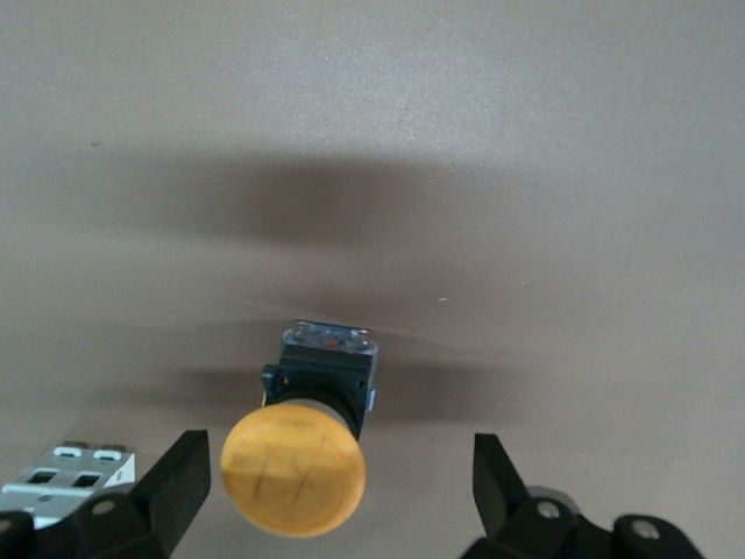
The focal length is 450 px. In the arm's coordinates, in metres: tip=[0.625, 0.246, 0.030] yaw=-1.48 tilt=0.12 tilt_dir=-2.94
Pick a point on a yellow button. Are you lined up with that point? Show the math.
Yellow button: pixel (293, 465)
Spot straight below the gripper: (345, 445)
Offset right in the picture ≈ -0.011 m
Offset up in the picture ≈ 0.025 m (as if seen from straight overhead; perspective puts the point's pixel below the landing spot)
Picture right, in the arm's axes = (cos(yaw), sin(yaw)) = (cos(-1.48), sin(-1.48)) = (0.091, -0.996)
Picture up, in the arm's axes = (-sin(yaw), cos(yaw)) = (0.996, 0.091)
Move = offset right × picture right + offset up × picture up = -0.011 × (0.091, -0.996) + 0.025 × (0.996, 0.091) = (0.024, 0.013) m
Target = tip + move = (0.625, 0.246) + (0.024, 0.013) = (0.649, 0.259) m
Distance to move = √(0.024² + 0.013²) = 0.027 m
Lined up (within 0.02 m)? 0.027 ≥ 0.02, so no
